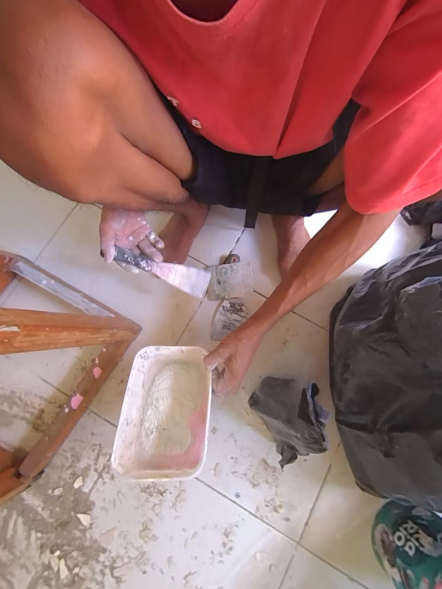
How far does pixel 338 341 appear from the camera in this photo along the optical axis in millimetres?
428

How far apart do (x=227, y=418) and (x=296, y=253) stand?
0.390 m

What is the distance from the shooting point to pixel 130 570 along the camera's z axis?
453 mm

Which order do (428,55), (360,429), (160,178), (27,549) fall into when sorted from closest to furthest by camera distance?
(428,55)
(160,178)
(360,429)
(27,549)

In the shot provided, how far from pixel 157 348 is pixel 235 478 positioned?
0.318 metres

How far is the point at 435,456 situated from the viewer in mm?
284

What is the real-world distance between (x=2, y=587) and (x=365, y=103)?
36.94 inches

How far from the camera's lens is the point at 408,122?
0.620 ft

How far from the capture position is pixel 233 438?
0.493m

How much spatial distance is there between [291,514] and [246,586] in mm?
148

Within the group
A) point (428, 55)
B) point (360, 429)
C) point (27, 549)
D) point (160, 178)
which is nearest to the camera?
point (428, 55)

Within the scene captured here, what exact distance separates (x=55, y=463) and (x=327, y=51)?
29.52 inches

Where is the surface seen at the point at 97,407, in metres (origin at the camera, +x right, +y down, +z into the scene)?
(-0.265, 0.244, 0.505)

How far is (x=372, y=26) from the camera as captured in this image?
151 millimetres

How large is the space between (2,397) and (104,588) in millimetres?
428

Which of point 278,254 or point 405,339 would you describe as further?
point 278,254

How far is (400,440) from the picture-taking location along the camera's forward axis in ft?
1.069

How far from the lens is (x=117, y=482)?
48.1 centimetres

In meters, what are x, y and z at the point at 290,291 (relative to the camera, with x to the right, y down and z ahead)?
(0.102, -0.004, 0.343)

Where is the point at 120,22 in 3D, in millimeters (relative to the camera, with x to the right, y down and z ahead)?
(-81, -219, 189)

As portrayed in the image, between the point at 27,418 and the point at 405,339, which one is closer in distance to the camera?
the point at 405,339

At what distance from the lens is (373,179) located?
0.237m

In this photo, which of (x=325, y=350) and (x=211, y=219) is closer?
(x=325, y=350)
